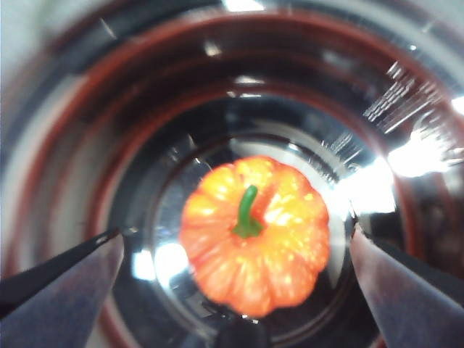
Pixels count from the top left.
Along the approach vector, what's the offset from the TCP to the orange pumpkin seen at (254, 235)? Use a full sentence.
The remaining forward travel before the fingers are even with the orange pumpkin seen at (254, 235) is 9 millimetres.

Which way is the orange pumpkin seen at (254, 235) from the fingertips, left or right, and how far? Use a full sentence.
Lining my fingers up with the orange pumpkin seen at (254, 235) takes a sideways move of 7 millimetres right.

